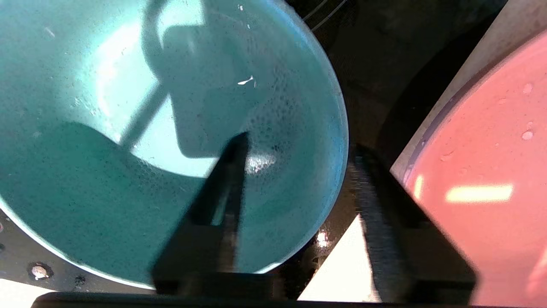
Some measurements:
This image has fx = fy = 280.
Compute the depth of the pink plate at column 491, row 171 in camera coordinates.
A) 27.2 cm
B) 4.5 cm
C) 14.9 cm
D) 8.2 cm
C
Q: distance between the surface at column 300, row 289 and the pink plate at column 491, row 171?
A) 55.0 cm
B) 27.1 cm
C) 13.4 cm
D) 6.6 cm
C
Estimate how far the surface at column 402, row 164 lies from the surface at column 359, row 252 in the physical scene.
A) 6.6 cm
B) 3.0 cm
A
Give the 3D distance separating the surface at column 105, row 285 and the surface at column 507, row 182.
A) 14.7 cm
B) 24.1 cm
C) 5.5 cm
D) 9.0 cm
B
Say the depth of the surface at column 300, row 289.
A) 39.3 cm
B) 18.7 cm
B
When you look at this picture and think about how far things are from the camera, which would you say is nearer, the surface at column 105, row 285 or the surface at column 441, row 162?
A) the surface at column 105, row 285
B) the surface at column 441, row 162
B
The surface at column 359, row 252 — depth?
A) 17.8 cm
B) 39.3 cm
A
